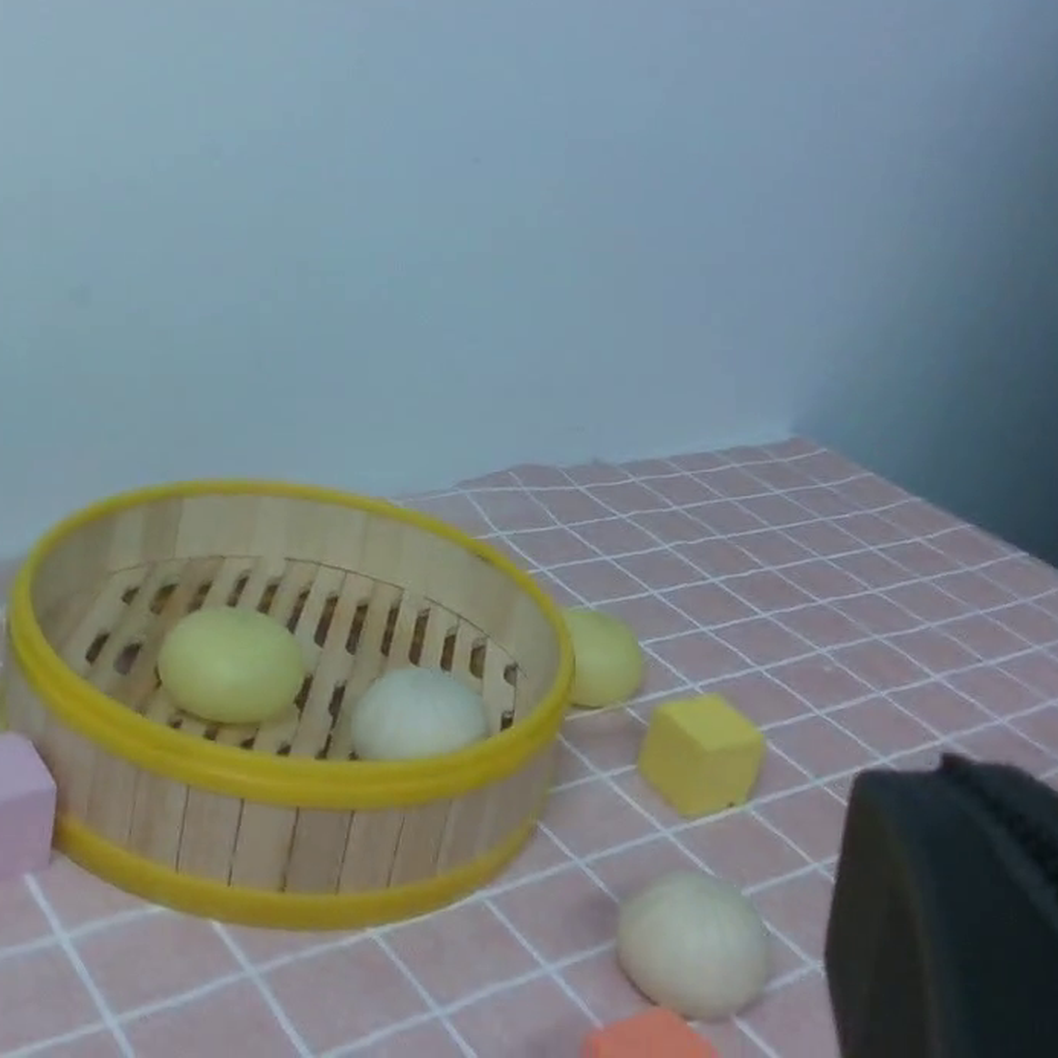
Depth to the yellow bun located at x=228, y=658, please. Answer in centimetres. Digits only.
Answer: 50.3
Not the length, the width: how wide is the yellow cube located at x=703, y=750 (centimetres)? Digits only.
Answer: 5.3
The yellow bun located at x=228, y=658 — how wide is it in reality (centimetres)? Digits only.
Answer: 5.5
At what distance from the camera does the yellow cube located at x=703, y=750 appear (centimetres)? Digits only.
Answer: 55.9
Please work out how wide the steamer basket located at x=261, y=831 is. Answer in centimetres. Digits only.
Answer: 19.5
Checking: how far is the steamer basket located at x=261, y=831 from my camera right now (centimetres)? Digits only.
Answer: 44.5
